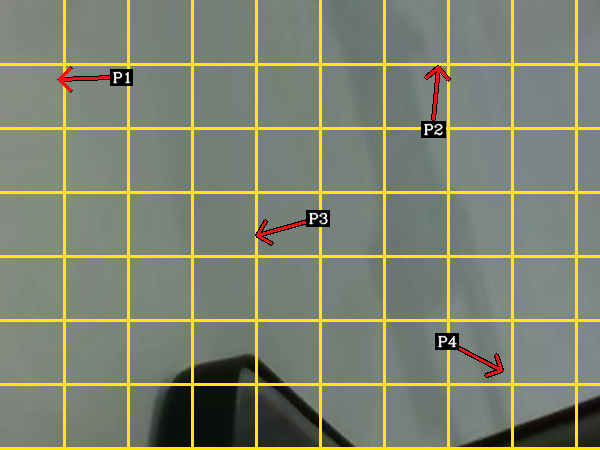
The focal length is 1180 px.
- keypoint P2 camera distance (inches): 15
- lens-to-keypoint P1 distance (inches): 7
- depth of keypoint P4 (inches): 15
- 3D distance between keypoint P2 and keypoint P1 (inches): 8
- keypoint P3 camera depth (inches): 9
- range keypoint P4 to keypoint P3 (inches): 7
